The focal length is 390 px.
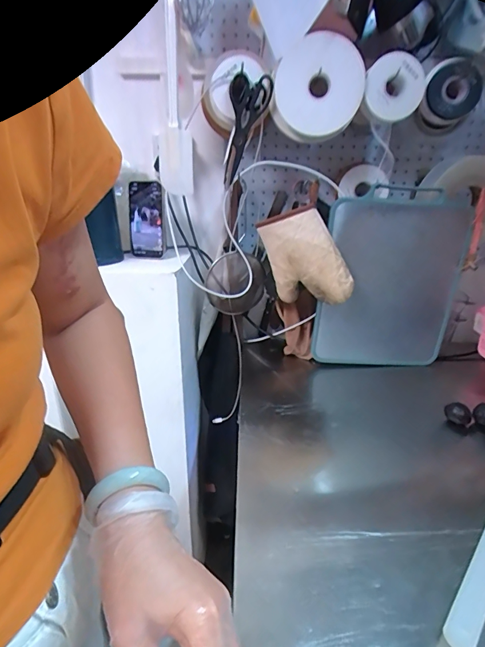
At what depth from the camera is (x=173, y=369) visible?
0.803 metres

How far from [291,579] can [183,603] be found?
0.643 meters

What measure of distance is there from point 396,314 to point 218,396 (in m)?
0.480

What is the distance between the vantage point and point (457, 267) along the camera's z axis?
2.559ft

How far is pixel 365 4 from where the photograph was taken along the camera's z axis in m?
0.722

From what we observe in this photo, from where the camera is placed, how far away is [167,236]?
0.848 m

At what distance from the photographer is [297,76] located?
70.9cm

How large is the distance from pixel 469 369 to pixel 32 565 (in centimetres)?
90.3

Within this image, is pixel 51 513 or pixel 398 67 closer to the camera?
pixel 51 513

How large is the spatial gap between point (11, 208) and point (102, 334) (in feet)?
0.563

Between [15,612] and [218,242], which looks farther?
[218,242]

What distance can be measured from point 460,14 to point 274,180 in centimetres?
50.3

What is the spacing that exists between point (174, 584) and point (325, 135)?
29.82 inches

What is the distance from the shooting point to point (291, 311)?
0.905 meters

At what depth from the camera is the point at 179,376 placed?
2.672 feet

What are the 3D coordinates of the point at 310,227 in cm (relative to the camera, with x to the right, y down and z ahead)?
(13.1, -18.5, 74.8)

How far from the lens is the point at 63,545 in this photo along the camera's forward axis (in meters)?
0.298

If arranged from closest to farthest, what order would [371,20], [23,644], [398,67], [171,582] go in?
1. [171,582]
2. [23,644]
3. [398,67]
4. [371,20]

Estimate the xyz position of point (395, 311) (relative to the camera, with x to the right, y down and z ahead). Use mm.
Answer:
(336, -27, 854)

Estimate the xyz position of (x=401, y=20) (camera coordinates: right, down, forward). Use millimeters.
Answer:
(300, -573, 736)

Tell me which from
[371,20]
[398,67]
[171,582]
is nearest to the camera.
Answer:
[171,582]

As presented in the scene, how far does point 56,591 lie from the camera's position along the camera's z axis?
287 millimetres

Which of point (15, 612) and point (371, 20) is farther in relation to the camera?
point (371, 20)
